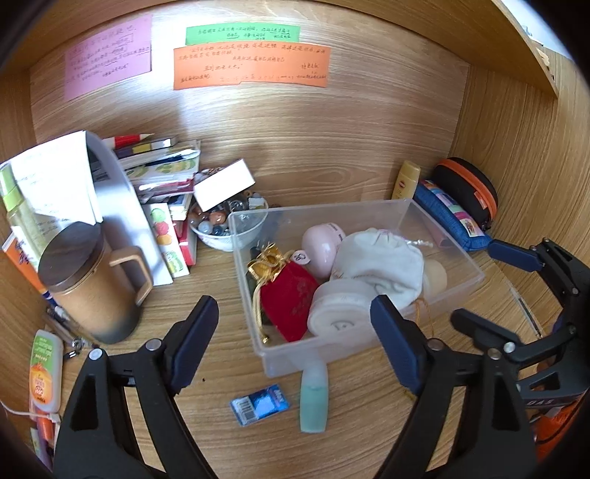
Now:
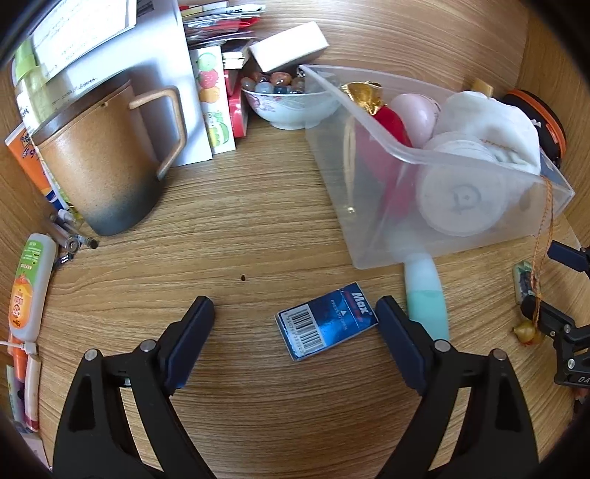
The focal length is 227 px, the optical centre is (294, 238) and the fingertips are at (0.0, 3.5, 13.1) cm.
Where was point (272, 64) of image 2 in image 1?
[209, 205]
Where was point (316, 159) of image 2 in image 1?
[243, 297]
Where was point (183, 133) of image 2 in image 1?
[149, 278]
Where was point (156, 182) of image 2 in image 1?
[136, 308]
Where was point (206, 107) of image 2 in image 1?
[163, 248]
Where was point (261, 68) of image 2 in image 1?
[201, 209]
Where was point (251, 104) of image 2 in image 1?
[198, 235]
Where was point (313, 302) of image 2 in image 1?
[250, 395]
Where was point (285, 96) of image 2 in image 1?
[221, 238]
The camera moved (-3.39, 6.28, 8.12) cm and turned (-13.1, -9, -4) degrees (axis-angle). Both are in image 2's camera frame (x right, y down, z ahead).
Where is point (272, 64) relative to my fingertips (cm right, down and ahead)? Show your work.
Match in image 1: (209, 205)
Lens distortion: too large to triangulate
Depth ≈ 16.9 cm
Right of the camera ≈ -2.2 cm
Down from the camera ≈ -16.6 cm
From the fingertips = (right, down, depth) - fingertips = (-2.2, -16.6, 16.9) - (0.0, 3.5, 13.1) = (-2.2, -20.1, 3.8) cm
Would the fingertips close on that exact spot? no
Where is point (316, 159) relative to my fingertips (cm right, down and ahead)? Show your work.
Match in image 1: (243, 297)
Lens distortion: small
Without the rotation = (243, 297) rotated by (13.1, 9, 4) degrees = (279, 241)
Disparity in y = 241 - 159 = 82 px
Pixels from centre = 241 - 238 = 3 px
Depth = (focal length · move down - pixels from centre · move ahead) / disparity = (227 · 6.28 - 3 · 8.12) / 82 = (1425.56 - 24.36) / 82 = 1401.2 / 82 = 17.1 cm
Right of the camera ≈ 1.7 cm
Down from the camera ≈ -6.3 cm
From the fingertips = (right, down, depth) - fingertips = (1.7, -6.3, 17.1) - (0.0, 3.5, 13.1) = (1.7, -9.8, 4.0) cm
Would the fingertips close on that exact spot? no
